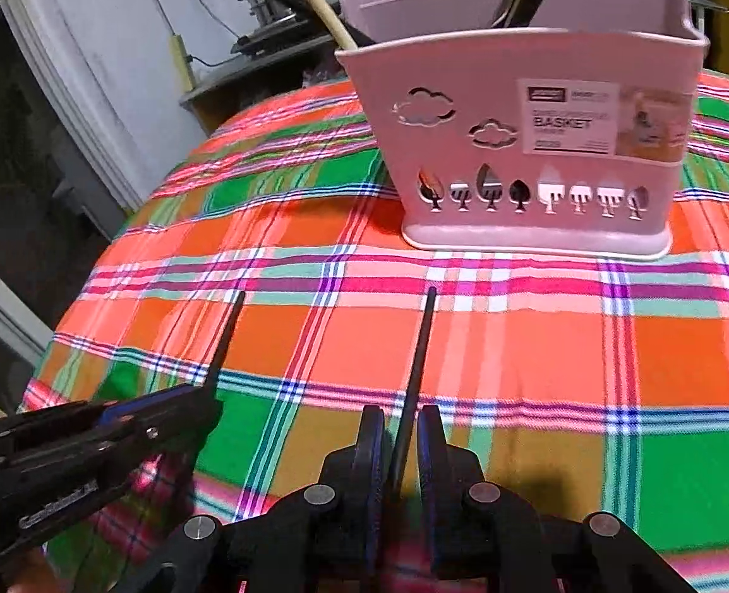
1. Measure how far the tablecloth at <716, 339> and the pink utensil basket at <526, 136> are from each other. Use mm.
116
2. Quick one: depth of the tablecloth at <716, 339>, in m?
0.110
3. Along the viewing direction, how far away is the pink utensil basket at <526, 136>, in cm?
13.5
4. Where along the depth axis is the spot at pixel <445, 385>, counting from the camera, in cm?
14.7
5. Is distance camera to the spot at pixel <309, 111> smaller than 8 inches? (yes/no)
no
